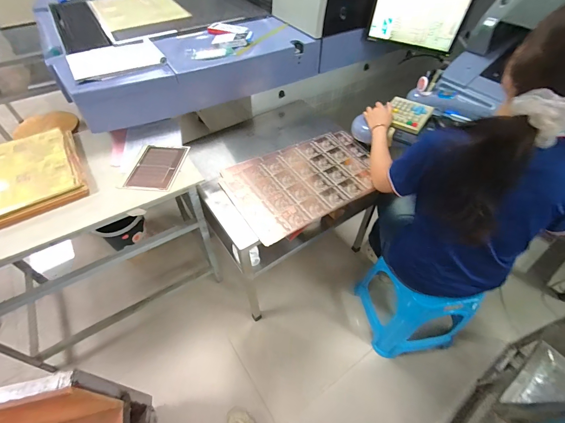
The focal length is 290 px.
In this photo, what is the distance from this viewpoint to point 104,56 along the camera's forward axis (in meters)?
1.03

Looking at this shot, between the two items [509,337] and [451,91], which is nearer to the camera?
[451,91]

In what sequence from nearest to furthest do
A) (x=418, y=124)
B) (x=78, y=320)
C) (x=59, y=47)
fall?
(x=418, y=124) < (x=59, y=47) < (x=78, y=320)

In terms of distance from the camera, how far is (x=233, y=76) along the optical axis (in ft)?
3.73

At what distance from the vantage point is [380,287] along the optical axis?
1.35 metres

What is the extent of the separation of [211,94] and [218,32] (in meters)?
0.31

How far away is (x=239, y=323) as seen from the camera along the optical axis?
134.6 centimetres

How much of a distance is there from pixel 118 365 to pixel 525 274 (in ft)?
6.55

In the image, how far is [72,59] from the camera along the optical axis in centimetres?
102.7

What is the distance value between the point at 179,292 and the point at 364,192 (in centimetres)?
95.7

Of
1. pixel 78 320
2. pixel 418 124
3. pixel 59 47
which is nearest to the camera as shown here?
pixel 418 124

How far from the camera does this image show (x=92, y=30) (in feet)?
3.99

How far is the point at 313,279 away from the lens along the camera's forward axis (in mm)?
1444

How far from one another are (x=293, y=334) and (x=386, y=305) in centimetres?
44.8

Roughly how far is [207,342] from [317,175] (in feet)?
3.00

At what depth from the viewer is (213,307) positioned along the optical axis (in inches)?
53.65

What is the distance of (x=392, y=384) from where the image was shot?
1.17m

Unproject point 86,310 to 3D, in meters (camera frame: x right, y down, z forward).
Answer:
(-0.895, 0.452, 1.313)

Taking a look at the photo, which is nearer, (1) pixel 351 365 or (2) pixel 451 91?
(2) pixel 451 91

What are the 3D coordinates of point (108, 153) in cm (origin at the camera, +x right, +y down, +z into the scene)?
(-62.3, -20.8, 103.4)

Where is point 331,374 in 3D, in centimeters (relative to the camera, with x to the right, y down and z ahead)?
(21.6, 71.5, 125.7)

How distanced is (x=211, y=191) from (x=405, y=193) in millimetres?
641

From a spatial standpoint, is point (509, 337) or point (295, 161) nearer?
point (295, 161)
